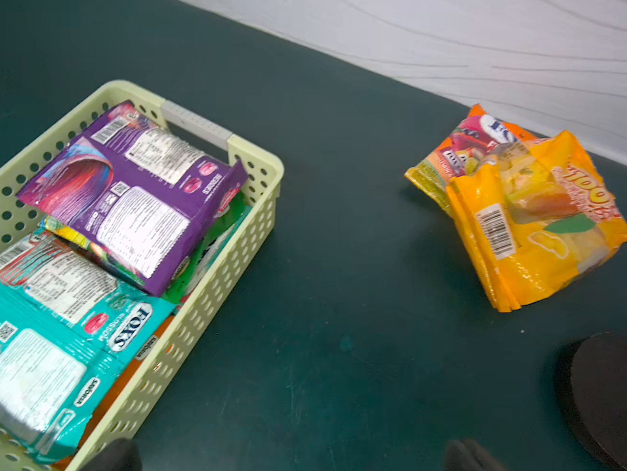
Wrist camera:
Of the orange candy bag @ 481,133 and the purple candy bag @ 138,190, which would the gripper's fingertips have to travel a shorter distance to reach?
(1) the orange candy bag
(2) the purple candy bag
2

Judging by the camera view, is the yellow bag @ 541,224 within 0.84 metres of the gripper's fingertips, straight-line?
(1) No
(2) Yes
2

